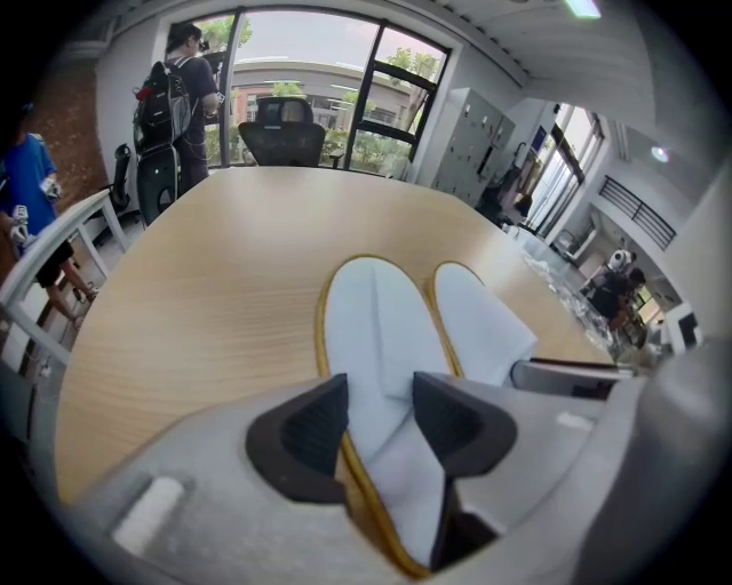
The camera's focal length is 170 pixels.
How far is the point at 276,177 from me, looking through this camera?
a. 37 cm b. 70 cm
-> a. 37 cm
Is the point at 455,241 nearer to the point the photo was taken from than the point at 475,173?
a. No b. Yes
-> b. Yes
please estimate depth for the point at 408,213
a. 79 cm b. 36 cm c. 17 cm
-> b. 36 cm
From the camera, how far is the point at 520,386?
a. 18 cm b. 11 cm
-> b. 11 cm
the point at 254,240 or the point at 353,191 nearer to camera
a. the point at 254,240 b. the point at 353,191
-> a. the point at 254,240
